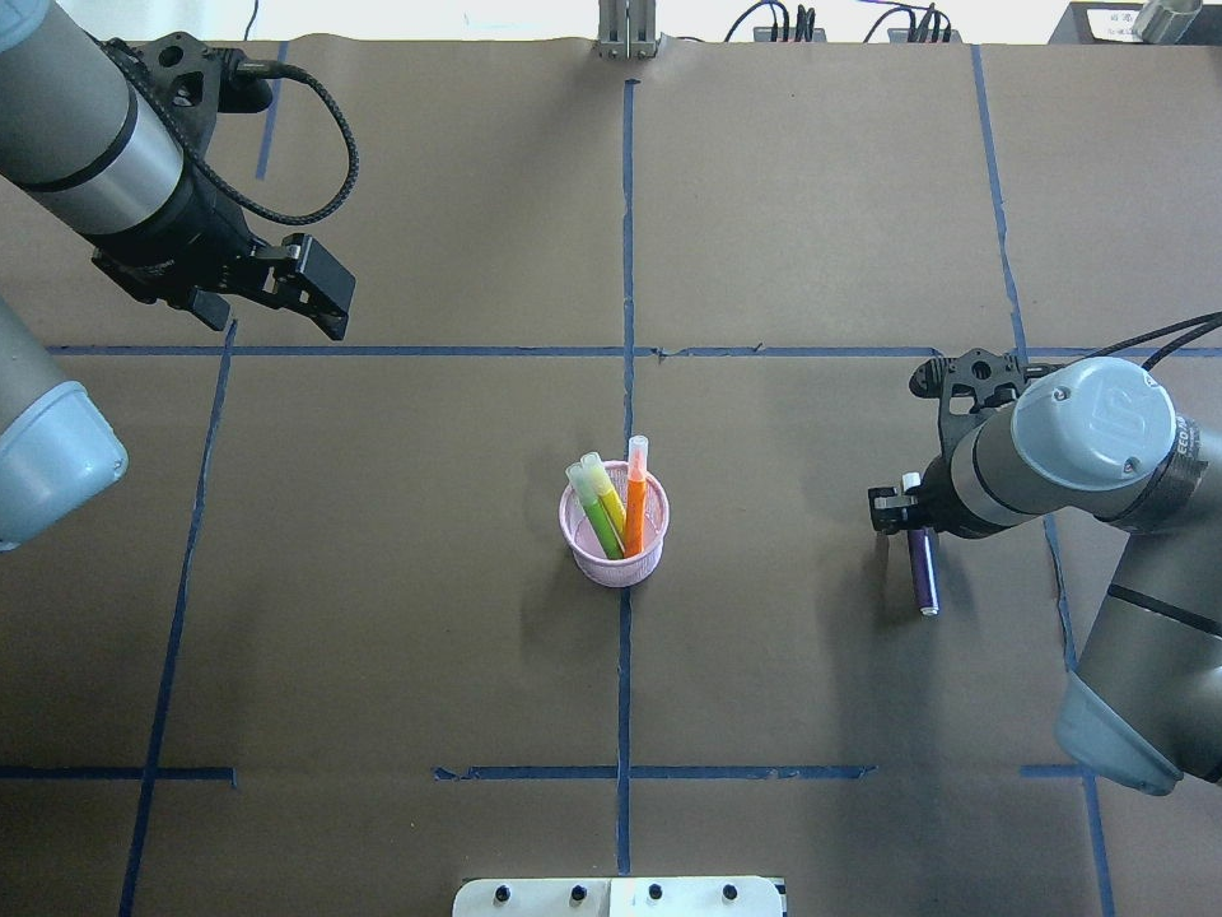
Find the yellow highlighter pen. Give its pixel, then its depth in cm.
(602, 480), 75.0 cm
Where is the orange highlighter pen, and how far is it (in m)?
(635, 473), 0.740 m
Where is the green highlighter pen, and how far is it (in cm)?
(582, 484), 74.2 cm
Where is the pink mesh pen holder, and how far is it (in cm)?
(642, 571), 80.4 cm
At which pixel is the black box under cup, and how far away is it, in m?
(1216, 23), 1.106 m
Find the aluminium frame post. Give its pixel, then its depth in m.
(626, 28), 0.992 m
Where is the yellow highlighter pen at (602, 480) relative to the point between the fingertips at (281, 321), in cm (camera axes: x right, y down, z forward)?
22.4, 11.7, 11.1
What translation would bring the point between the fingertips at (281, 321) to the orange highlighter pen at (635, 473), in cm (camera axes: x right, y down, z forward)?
25.3, 11.0, 10.1
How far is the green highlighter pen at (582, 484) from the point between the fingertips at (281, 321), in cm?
26.1
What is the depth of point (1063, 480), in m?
0.525
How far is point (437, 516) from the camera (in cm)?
83.4
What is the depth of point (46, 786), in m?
0.741
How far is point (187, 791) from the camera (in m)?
0.741
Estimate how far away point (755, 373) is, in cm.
89.2
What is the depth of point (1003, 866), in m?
0.735
